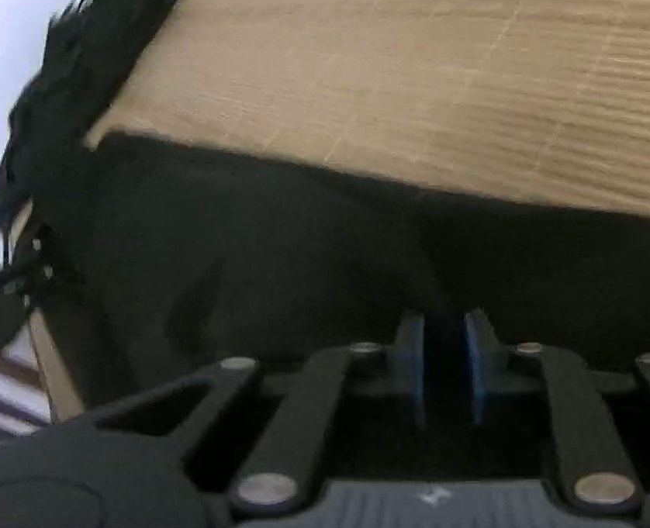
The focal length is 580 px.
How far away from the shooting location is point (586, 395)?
0.077m

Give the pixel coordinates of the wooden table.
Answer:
[584,16]

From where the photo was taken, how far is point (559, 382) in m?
0.083

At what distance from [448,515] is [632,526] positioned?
2.0 cm

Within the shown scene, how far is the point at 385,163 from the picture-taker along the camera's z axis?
11.57 inches

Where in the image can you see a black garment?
(584, 264)

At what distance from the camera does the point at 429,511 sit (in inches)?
2.31

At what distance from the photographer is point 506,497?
0.194 feet

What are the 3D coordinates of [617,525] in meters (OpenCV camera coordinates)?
(0.030, 0.029, 0.051)

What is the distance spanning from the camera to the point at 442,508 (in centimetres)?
5.9

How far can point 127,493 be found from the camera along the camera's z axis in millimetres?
62

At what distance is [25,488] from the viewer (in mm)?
62

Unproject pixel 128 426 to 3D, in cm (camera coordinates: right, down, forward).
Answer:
(-3.1, 2.4, 8.2)
